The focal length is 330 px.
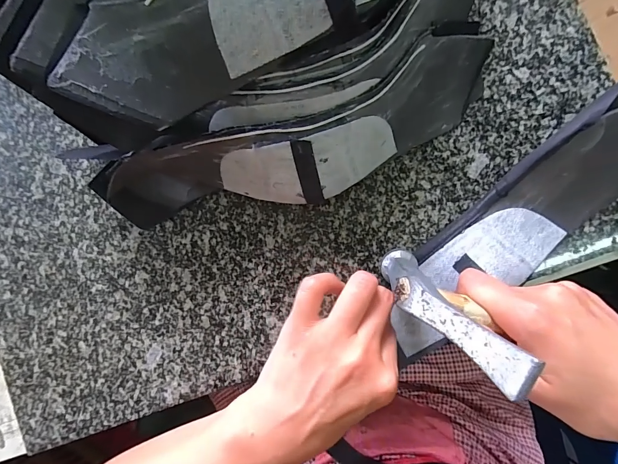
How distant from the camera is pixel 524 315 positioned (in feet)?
0.635

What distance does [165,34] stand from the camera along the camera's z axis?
197 millimetres

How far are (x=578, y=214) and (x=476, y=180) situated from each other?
0.263 feet

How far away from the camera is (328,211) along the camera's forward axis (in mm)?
294

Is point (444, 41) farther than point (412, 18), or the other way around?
point (444, 41)

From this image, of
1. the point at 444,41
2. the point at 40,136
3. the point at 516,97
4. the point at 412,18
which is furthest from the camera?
the point at 40,136

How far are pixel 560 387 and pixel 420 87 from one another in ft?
0.720

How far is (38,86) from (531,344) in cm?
31.7

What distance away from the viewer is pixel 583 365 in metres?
0.181

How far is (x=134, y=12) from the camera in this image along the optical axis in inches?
7.50

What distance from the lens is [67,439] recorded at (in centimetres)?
31.6

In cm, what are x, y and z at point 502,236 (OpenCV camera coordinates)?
(15.3, 0.3, 26.4)

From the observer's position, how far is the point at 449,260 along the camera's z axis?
0.872 feet

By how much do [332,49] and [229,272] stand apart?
0.648 feet

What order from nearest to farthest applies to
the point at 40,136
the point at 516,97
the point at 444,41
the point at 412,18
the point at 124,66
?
the point at 124,66, the point at 412,18, the point at 444,41, the point at 516,97, the point at 40,136

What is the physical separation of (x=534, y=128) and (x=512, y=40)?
0.249 ft

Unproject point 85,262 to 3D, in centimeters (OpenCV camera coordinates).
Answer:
(-21.3, 2.9, 31.9)

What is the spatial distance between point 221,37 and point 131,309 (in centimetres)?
24.7

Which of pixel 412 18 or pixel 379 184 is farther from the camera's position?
pixel 379 184

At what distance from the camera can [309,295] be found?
8.29 inches

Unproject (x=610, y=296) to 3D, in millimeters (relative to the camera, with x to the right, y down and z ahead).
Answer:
(917, 196, 1017)

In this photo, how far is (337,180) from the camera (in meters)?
0.256

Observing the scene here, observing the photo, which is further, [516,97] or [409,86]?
[516,97]
